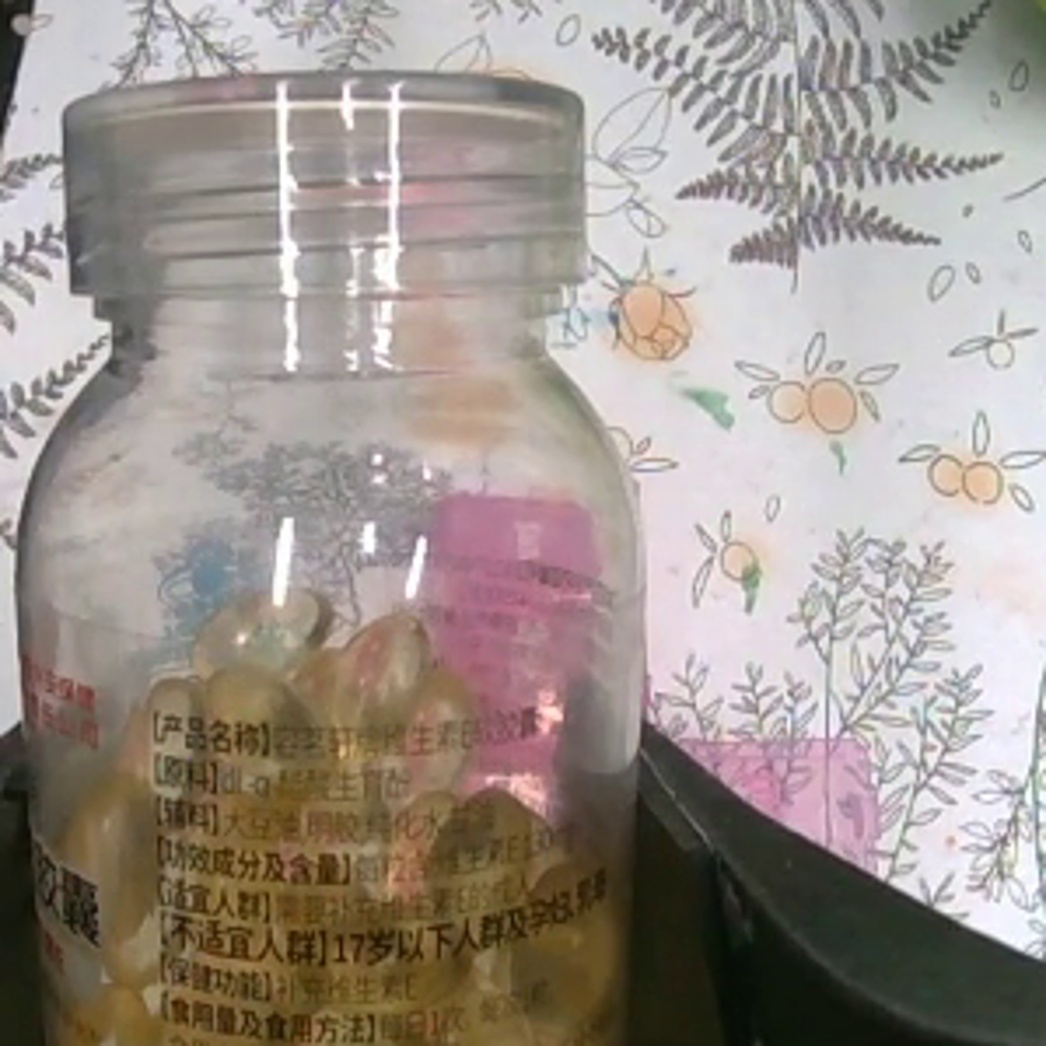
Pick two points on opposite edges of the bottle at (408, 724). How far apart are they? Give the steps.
Actual span ~ 4.8 cm
Opposite edges: (26, 724), (638, 724)
Apparent span = 638 - 26 = 612 px
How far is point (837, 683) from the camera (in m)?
0.29
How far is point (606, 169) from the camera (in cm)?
32.0
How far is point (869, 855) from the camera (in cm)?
28.0
